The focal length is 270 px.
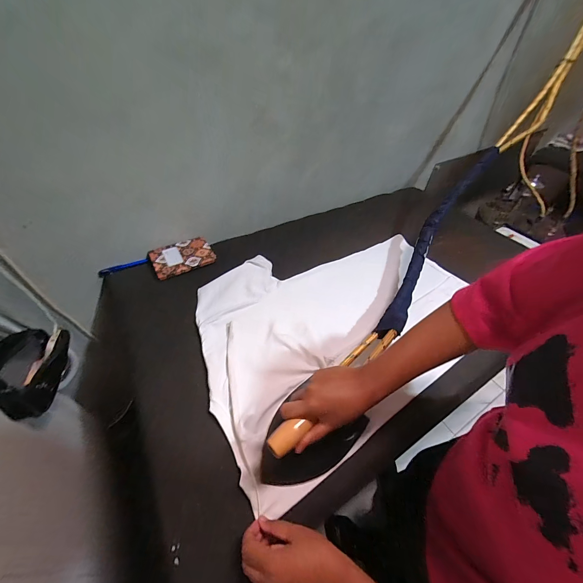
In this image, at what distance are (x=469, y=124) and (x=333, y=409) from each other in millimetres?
1252

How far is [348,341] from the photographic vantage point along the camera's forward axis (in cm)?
59.1

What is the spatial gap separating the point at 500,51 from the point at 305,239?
0.851m

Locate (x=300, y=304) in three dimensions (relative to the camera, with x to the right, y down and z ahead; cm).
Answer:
(2.1, 3.2, 66.8)

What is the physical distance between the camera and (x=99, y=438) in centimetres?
79.1

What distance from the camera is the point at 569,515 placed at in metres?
0.183

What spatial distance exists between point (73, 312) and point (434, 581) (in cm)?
93.4

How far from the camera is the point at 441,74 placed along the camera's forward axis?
2.984 ft

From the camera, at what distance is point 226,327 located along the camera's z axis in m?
0.594

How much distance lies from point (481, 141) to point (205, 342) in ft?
4.646

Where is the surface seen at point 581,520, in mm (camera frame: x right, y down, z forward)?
(190, 150, 177)

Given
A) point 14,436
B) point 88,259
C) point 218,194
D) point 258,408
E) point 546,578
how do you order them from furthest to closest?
point 218,194 → point 88,259 → point 14,436 → point 258,408 → point 546,578

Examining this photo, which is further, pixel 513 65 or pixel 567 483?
pixel 513 65

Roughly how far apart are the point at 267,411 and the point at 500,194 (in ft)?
5.091

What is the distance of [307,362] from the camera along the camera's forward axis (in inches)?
21.64

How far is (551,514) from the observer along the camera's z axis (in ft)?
0.631

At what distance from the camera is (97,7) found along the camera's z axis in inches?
16.98

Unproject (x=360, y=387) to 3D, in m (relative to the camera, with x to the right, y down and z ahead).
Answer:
(0.098, 0.136, 0.382)

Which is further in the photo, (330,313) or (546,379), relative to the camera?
(330,313)

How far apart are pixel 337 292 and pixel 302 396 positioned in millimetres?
382

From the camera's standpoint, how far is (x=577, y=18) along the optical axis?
0.945 metres

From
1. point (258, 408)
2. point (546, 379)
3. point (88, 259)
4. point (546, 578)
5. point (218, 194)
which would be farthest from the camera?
point (218, 194)

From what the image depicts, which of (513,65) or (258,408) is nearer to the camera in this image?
(258,408)
